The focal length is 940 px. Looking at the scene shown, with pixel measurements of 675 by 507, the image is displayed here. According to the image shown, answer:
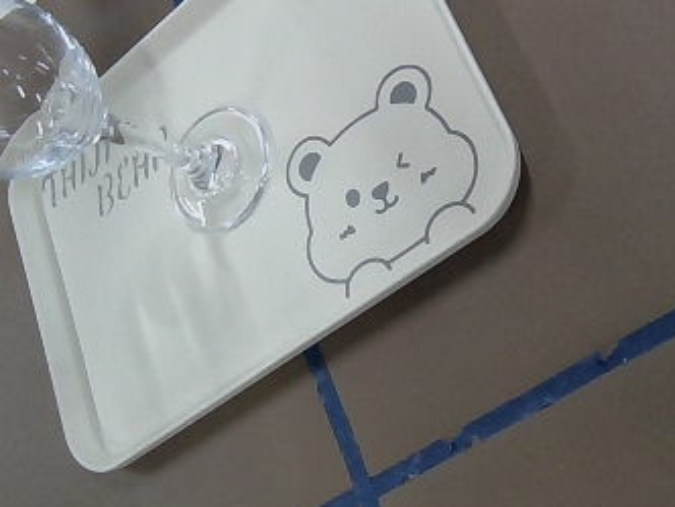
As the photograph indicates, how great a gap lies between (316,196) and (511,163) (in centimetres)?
11.3

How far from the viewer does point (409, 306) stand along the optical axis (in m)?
0.437

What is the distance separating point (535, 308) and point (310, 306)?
0.395ft

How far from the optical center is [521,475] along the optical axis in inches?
15.33

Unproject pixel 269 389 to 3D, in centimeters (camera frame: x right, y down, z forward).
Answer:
(-3.4, 6.9, 47.7)

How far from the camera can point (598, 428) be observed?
373 millimetres

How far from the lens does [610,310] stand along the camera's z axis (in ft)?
1.245

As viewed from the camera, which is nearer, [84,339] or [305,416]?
[305,416]

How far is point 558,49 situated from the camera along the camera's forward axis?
416mm

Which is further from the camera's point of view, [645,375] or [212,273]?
[212,273]

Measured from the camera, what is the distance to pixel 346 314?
44.0 centimetres

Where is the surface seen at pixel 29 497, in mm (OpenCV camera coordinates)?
(-184, 147, 570)

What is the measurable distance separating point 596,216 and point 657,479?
0.110 m

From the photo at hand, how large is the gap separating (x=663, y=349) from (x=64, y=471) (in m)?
0.358

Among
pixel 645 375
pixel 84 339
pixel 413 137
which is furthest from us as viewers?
pixel 84 339

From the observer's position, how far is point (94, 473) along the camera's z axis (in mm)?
540

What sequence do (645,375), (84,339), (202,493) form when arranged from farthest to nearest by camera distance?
(84,339) > (202,493) > (645,375)

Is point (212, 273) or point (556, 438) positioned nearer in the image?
point (556, 438)

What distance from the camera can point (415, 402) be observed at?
1.397 ft

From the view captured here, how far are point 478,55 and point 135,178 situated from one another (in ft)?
0.739

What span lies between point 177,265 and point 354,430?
0.492 feet

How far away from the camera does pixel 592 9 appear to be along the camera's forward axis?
410 mm

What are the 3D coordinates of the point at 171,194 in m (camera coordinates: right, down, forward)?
(-0.093, -0.033, 0.537)
